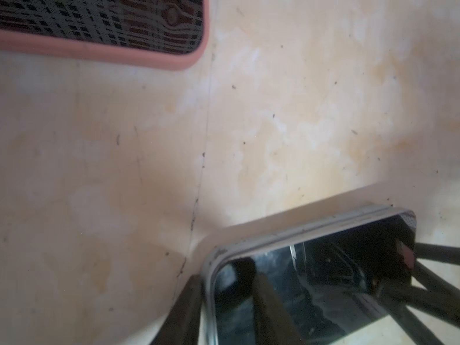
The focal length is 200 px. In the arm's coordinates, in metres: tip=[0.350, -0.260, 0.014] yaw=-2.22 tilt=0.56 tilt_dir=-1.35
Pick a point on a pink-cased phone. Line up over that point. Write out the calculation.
Pink-cased phone: at (93, 45)
Going straight down, the gripper lands at: (224, 287)
Offset right in the image ≈ -0.049 m
Offset up in the image ≈ 0.091 m
Image right, in the arm's axes = (cos(yaw), sin(yaw)) = (cos(-2.22), sin(-2.22)) = (-0.605, -0.797)
Image up, in the arm's axes = (-sin(yaw), cos(yaw)) = (0.797, -0.605)
Move = offset right · image right + offset up · image up = -0.049 · (-0.605, -0.797) + 0.091 · (0.797, -0.605) = (0.102, -0.016) m
Goal = tip + move = (0.350, -0.260) + (0.102, -0.016) = (0.452, -0.276) m
Distance to move = √(0.102² + (-0.016)²) = 0.103 m
Lined up to begin with (within 0.02 m)? 0.103 ≥ 0.02, so no
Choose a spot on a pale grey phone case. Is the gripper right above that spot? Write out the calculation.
Pale grey phone case: at (290, 236)
Going straight down, the gripper lands at: (224, 287)
Offset right in the image ≈ 0.043 m
Offset up in the image ≈ 0.015 m
Image right, in the arm's axes = (cos(yaw), sin(yaw)) = (cos(-2.22), sin(-2.22)) = (-0.605, -0.797)
Image up, in the arm's axes = (-sin(yaw), cos(yaw)) = (0.797, -0.605)
Move = offset right · image right + offset up · image up = 0.043 · (-0.605, -0.797) + 0.015 · (0.797, -0.605) = (-0.014, -0.043) m
Goal = tip + move = (0.350, -0.260) + (-0.014, -0.043) = (0.336, -0.303) m
Distance to move = √((-0.014)² + (-0.043)²) = 0.045 m
Lined up (within 0.02 m)? 0.045 ≥ 0.02, so no
